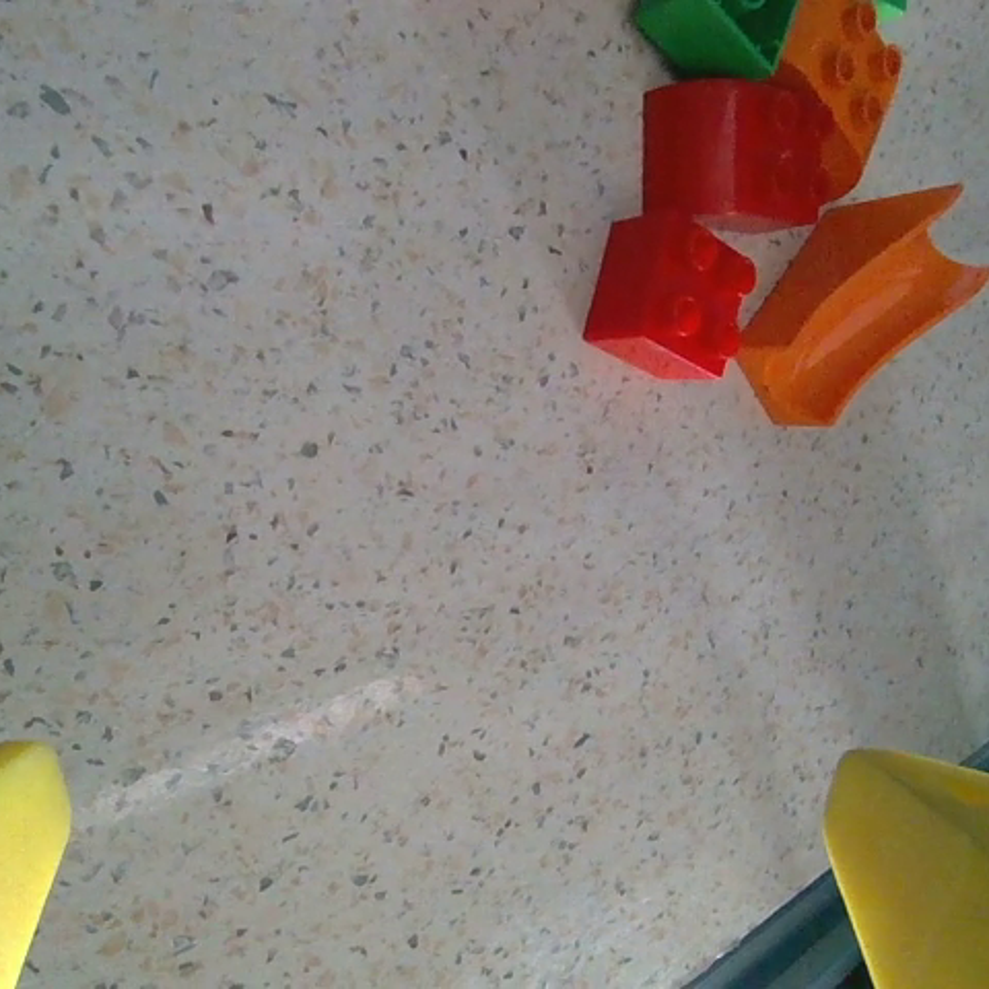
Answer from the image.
If the arm must stay on the far side of the studded orange lego at 837,56 from the small red plastic brick at 672,287, which side of the studded orange lego at 837,56 should it be on, right or left?
a. right b. left
a.

For the studded orange lego at 837,56 to come early in a sideways sweep across the picture, which side should the sweep start on, left or right?
a. right b. left
a.

